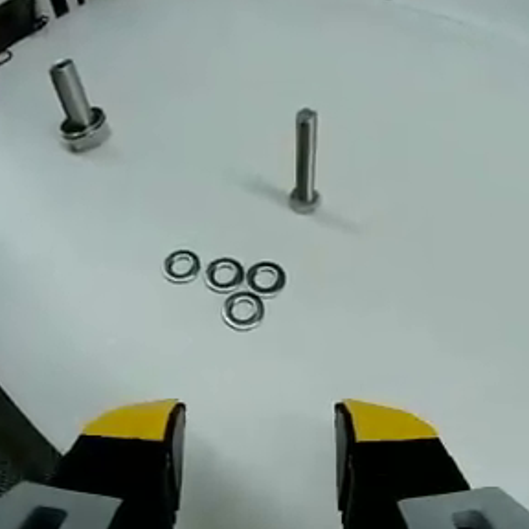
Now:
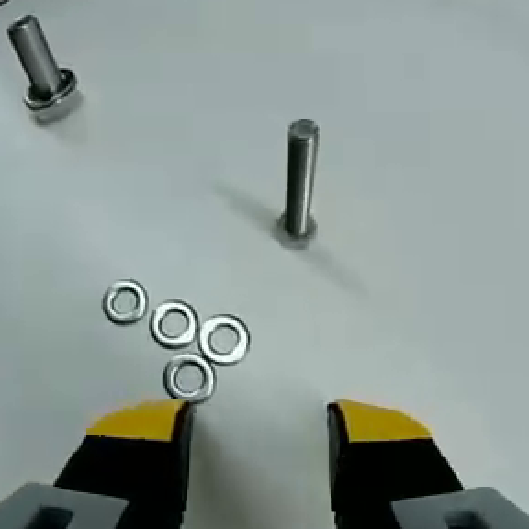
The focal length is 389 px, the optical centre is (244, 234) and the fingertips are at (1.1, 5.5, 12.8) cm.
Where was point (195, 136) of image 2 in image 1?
[213, 147]
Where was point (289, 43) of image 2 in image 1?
[277, 71]
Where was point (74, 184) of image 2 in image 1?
[118, 192]
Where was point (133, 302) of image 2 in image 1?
[187, 265]
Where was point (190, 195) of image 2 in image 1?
[217, 187]
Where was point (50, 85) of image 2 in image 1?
[84, 119]
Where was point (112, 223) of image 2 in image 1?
[158, 214]
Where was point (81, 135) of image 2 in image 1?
[113, 157]
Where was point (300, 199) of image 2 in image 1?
[307, 172]
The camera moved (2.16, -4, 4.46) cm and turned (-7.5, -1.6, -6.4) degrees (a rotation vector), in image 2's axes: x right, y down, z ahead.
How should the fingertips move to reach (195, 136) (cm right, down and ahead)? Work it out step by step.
Same point in image 1: (213, 147)
Lens distortion: small
Corrected for the turn = (213, 147) rotated by (7.5, 1.6, 6.4) degrees = (236, 89)
Parallax in y = 89 - 136 = -47 px
Pixels from centre = 89 - 234 = -145 px
Depth = (focal length × move down - pixels from centre × move ahead) / parallax = (389 × (-4) - (-145) × 4.46) / (-47) = (-1556 - (-646.7)) / (-47) = -909.3 / (-47) = 19.3 cm
Right of the camera = (x - centre x) × depth / focal length = (195 - 244) × 19.3 / 389 = -2.4 cm
Down from the camera = (y - centre y) × depth / focal length = (136 - 234) × 19.3 / 389 = -4.9 cm
Offset = (right, down, depth) - fingertips = (-2.4, -4.9, 19.3) - (1.1, 5.5, 12.8) = (-3.5, -10.4, 6.5) cm
Is that point where the fingertips would close? no
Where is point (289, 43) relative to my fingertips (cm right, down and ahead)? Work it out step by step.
Same point in image 1: (277, 71)
Lens distortion: too large to triangulate
Depth ≈ 24.1 cm
Right of the camera ≈ 3.1 cm
Down from the camera ≈ -13.0 cm
Offset = (right, down, depth) - fingertips = (3.1, -13.0, 24.1) - (1.1, 5.5, 12.8) = (2.0, -18.5, 11.3) cm
Is that point where the fingertips would close? no
